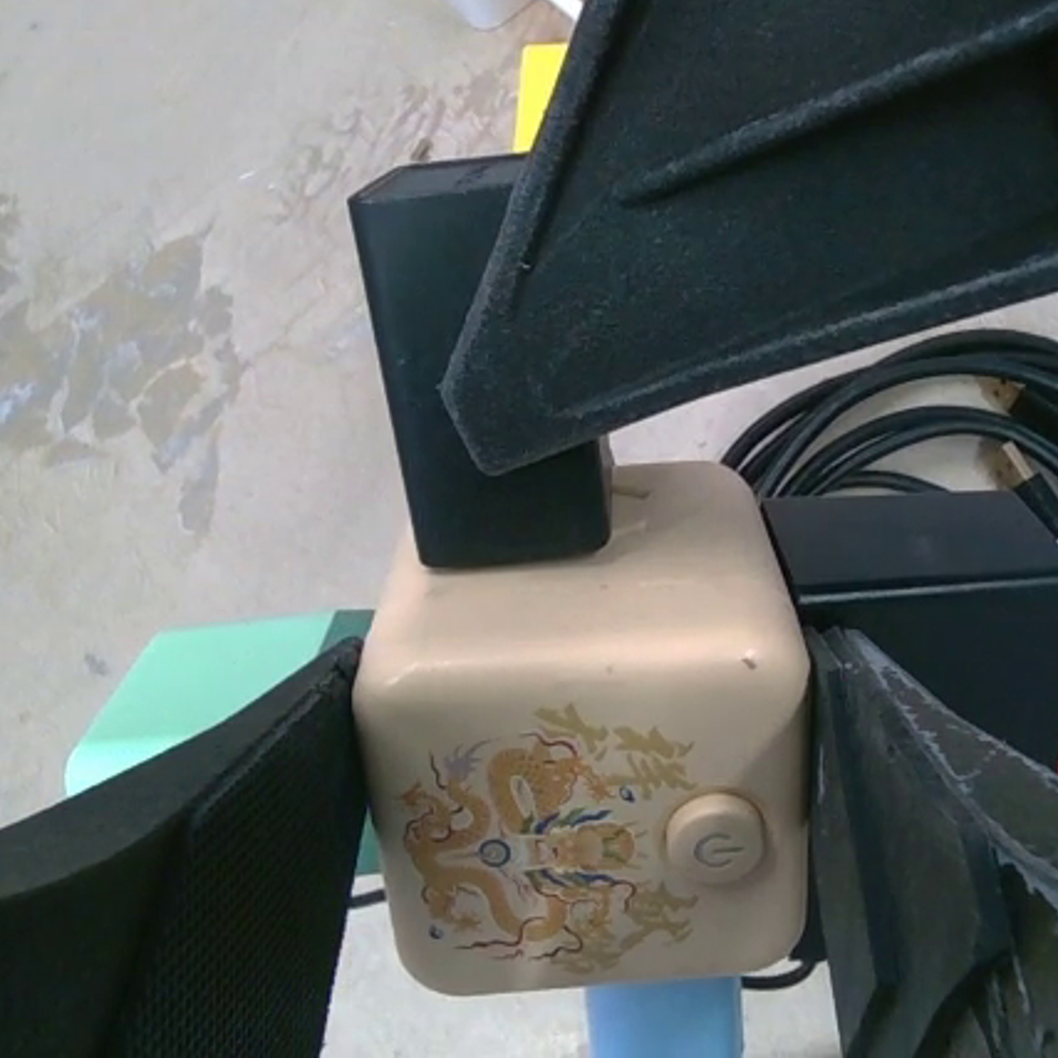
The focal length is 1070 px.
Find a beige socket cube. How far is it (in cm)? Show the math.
Location: (585, 685)
Opposite edges: (363, 747), (803, 710)
Span in pixels = sqrt((803 - 363)^2 + (747 - 710)^2) = 442 px
Real span: about 5.3 cm
Depth = focal length * real span / span in pixels = 1070 * 5.3 / 442 = 12.8 cm
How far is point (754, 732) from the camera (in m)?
0.128
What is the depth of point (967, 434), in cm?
33.6
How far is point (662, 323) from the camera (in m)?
0.117
